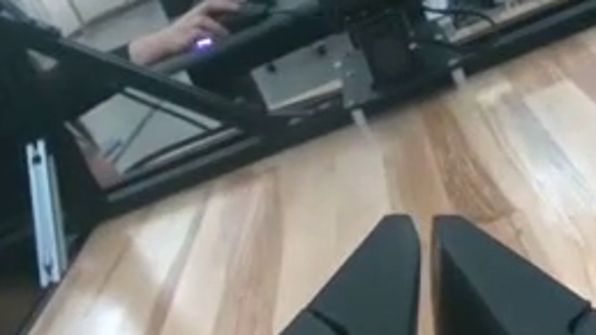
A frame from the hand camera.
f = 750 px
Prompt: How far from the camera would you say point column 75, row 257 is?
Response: 76.3 cm

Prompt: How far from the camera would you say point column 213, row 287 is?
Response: 57.2 cm

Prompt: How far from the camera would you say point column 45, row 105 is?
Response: 78.7 cm

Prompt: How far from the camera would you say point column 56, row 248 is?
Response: 74.6 cm

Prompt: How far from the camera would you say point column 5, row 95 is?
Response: 77.3 cm

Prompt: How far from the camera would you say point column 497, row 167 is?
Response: 54.1 cm

